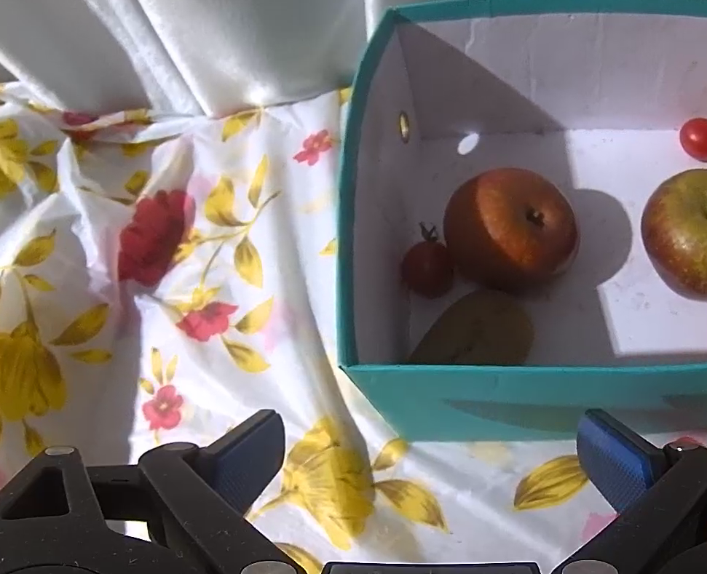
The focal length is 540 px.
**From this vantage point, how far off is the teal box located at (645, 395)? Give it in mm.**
Around 166 mm

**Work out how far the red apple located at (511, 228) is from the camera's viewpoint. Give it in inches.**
Around 9.6 in

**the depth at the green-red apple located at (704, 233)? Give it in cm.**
Around 21.5 cm

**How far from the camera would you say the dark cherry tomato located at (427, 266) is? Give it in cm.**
Around 28.1 cm

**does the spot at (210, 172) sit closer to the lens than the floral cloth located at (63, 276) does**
No

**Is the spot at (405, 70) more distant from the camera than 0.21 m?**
Yes

